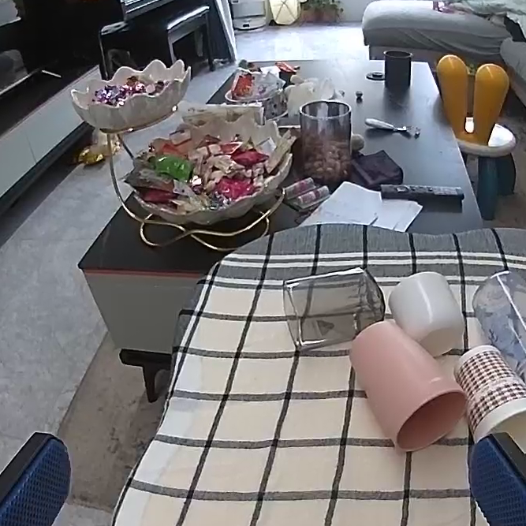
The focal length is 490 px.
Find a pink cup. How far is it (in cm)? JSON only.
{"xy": [417, 403], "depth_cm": 36.3}
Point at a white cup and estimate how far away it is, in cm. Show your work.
Pixel: (426, 307)
Edges: (406, 277), (451, 348)
Size in the image = √((451 − 406)² + (348 − 277)²) = 84 px
Real size ≈ 8.5 cm
Depth = focal length × real size / size in the image = 490 × 8.5 / 84 = 49.6 cm
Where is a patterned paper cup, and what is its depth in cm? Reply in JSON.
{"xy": [501, 406], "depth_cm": 35.6}
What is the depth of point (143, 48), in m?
2.428
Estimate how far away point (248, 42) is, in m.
3.717
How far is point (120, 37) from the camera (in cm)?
233.8
